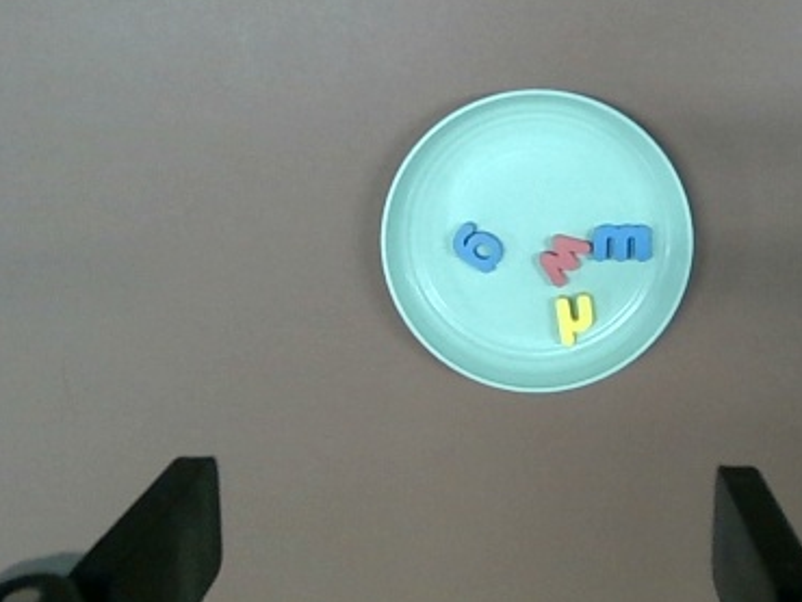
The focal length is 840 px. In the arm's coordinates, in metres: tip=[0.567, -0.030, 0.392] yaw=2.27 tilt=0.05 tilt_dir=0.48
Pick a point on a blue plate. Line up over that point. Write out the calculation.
Blue plate: at (523, 169)
Going straight down, the gripper lands at: (514, 200)
Error right in the picture: about 0.007 m
Error up in the picture: about 0.020 m
Picture right, in the arm's axes = (cos(yaw), sin(yaw)) = (cos(2.27), sin(2.27)) = (-0.644, 0.765)
Picture up, in the arm's axes = (-sin(yaw), cos(yaw)) = (-0.765, -0.644)
Move = error right * picture right + error up * picture up = 0.007 * (-0.644, 0.765) + 0.020 * (-0.765, -0.644) = (-0.020, -0.008) m
Target = tip + move = (0.567, -0.030) + (-0.020, -0.008) = (0.547, -0.038) m
Length of the move = sqrt((-0.020)^2 + (-0.008)^2) = 0.022 m
Lined up before moving (within 0.02 m)? 0.022 >= 0.02, so no
